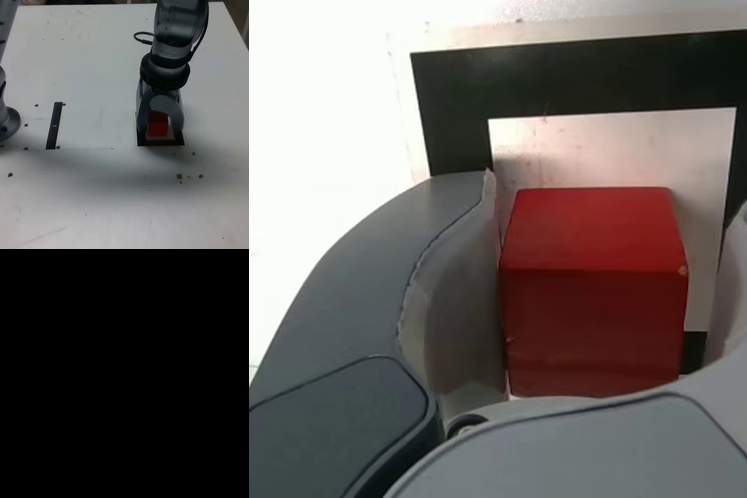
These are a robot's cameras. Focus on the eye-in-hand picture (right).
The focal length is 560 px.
### depth of the red cube at (594, 290)
Measure in inches. Format: JSON
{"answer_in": 4.7}

### How much is the distance from point (429, 142) to the red cube at (594, 290)? Measure in inches. Format: JSON
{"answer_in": 2.5}

### Estimate the distance from the camera to point (515, 0). Measure in inches. Format: JSON
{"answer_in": 5.1}

### Which sits in front relative to the camera, point (642, 192) or point (592, 260)? Format: JSON
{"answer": "point (592, 260)"}

### Given 10 inches, is point (429, 142) nearer the camera than that? Format: JSON
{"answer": true}

### What is the distance between point (670, 14) and point (250, 58), measured point to point? Measure in inches. Format: JSON
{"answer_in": 4.2}

### What's the depth of point (670, 14) in this frame? Measure in inches. Format: JSON
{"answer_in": 4.9}

